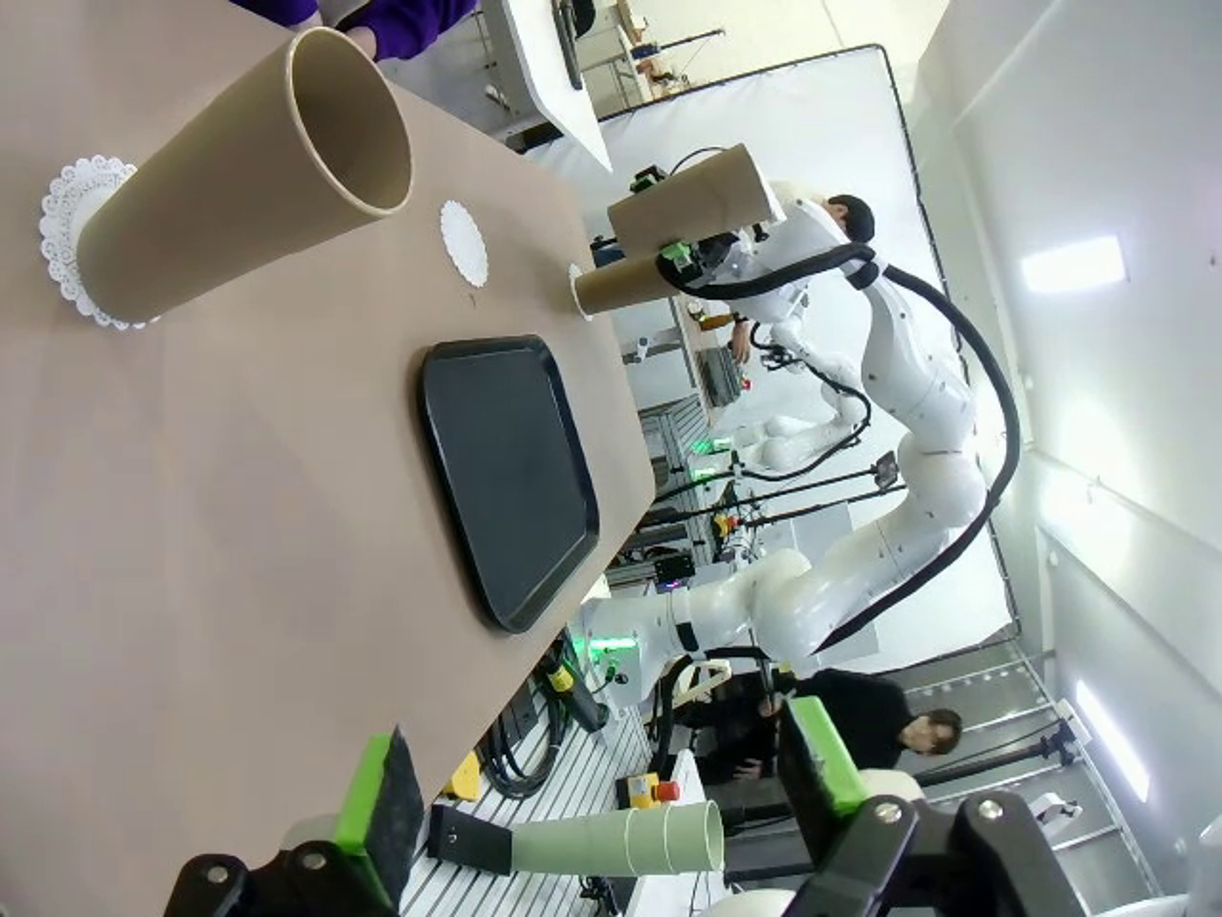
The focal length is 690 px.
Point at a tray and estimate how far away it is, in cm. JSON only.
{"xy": [493, 405], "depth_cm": 70.6}
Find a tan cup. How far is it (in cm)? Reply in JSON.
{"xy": [294, 157], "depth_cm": 20.3}
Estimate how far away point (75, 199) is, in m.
0.237
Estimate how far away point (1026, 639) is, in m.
4.053
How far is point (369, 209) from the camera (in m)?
0.234
